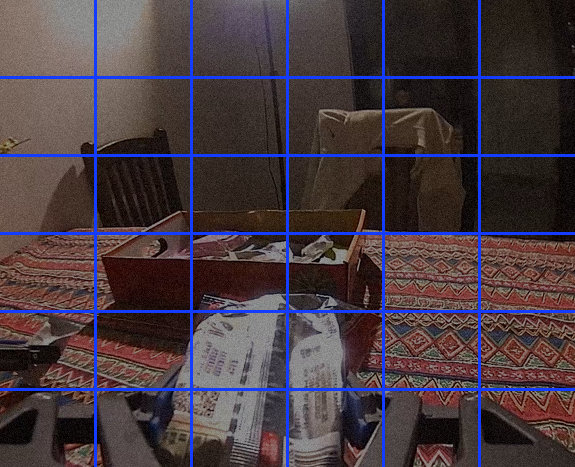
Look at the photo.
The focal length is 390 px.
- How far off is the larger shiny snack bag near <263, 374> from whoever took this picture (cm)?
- Around 11.1 centimeters.
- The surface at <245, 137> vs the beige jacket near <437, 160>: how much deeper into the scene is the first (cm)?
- Around 65.2 centimeters.
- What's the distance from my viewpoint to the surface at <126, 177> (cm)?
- Around 113.6 centimeters.
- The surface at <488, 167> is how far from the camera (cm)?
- Around 182.9 centimeters.
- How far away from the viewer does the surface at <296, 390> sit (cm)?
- Around 10.7 centimeters.
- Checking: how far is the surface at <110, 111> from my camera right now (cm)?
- Around 108.8 centimeters.
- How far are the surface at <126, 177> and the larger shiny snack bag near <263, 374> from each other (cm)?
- Around 115.8 centimeters.
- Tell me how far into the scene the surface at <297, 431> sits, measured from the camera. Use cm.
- Around 9.6 centimeters.
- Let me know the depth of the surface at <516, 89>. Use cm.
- Around 166.0 centimeters.
